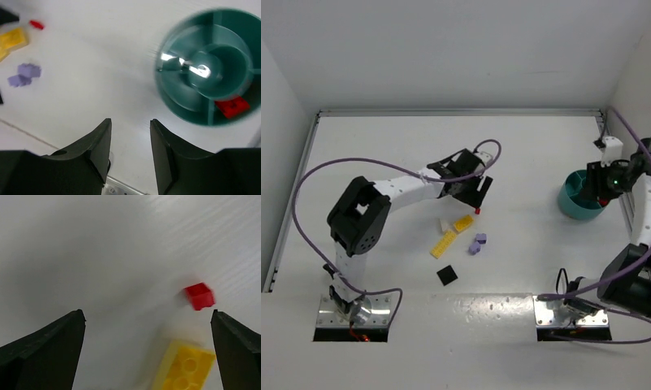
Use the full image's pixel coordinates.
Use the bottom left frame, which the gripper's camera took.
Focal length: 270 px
Distance from the end of the fingers to the yellow brick at (182, 379), please. (in inches) A rough figure will do.

3 inches

Find: distance between gripper tips and the red brick at (199, 295). (in inches) A rough figure will do.

2 inches

